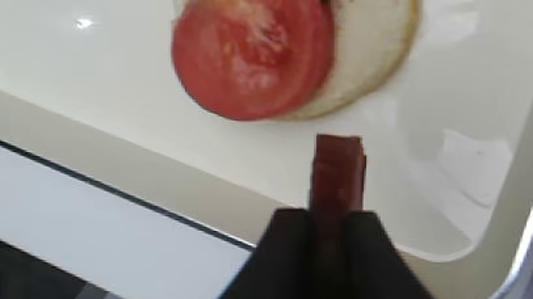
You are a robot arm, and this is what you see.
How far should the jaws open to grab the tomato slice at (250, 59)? 3.9 cm
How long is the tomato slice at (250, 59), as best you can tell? 5.6 cm
